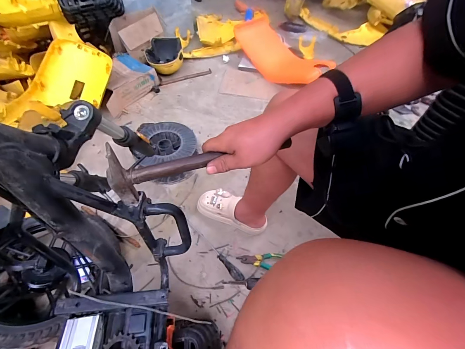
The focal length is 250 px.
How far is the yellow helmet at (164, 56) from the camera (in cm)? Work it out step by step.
Edge pixels: (145, 56), (183, 56)
Actual size ≈ 23.6 cm
Size in the image = 183 - 145 = 38 px
Depth = focal length * actual size / size in the image = 250 * 23.6 / 38 = 155.3 cm
